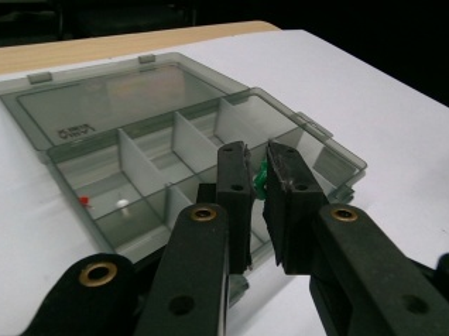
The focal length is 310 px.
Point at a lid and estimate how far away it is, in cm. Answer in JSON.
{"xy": [67, 105], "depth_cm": 27.4}
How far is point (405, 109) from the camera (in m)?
0.437
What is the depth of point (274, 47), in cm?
49.4
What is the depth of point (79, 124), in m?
0.247
